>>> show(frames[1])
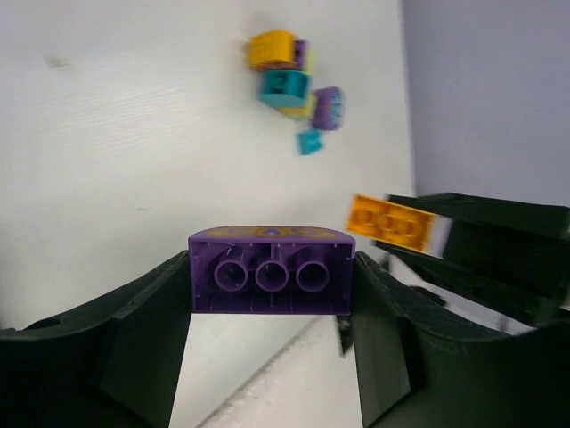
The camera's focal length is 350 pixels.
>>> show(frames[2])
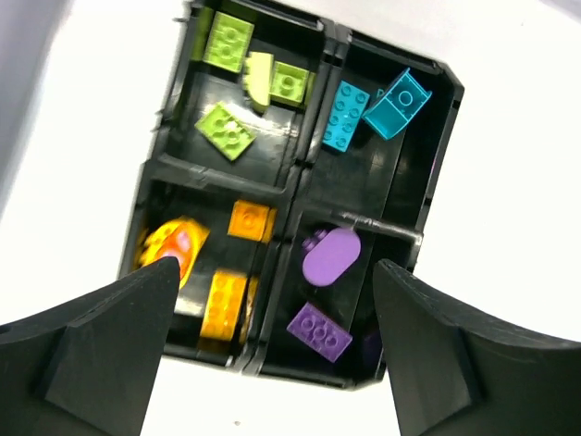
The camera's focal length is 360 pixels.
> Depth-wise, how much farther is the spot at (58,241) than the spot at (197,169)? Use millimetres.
around 62 millimetres
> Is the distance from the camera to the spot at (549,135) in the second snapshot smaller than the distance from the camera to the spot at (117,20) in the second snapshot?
nope
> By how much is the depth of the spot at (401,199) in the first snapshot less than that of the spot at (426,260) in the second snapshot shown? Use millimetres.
132 millimetres
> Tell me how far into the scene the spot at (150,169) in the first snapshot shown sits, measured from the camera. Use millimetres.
around 358 millimetres
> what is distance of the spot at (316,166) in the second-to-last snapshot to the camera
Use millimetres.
around 546 millimetres
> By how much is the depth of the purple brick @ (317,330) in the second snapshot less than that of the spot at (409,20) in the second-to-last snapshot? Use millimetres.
331 millimetres
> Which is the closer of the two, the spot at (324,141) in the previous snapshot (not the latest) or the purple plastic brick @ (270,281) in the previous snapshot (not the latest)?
the purple plastic brick @ (270,281) in the previous snapshot (not the latest)
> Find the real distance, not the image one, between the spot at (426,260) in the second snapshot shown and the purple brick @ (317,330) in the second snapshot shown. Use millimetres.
around 148 millimetres
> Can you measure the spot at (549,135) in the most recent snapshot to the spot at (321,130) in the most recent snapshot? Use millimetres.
around 302 millimetres
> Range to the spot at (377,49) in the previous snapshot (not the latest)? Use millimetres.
around 621 millimetres
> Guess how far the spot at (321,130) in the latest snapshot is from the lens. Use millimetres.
around 301 millimetres
